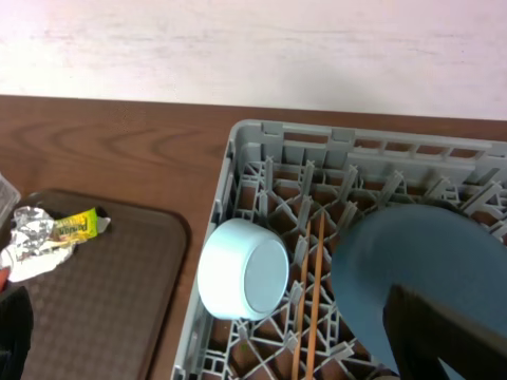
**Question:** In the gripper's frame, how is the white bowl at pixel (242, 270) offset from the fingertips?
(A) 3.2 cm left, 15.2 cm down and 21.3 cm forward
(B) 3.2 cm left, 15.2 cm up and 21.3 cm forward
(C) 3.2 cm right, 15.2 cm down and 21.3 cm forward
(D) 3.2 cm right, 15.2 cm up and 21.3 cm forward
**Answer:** C

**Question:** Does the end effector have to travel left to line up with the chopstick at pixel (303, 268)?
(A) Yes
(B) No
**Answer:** B

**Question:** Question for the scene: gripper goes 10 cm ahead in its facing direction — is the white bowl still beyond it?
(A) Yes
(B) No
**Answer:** A

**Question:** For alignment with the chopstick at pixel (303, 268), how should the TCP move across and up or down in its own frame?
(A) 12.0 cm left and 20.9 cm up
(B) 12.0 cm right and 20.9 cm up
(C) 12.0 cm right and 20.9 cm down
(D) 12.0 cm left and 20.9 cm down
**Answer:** C

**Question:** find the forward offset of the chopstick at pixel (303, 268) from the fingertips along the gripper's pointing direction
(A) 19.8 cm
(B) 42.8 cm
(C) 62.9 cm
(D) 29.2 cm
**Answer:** D

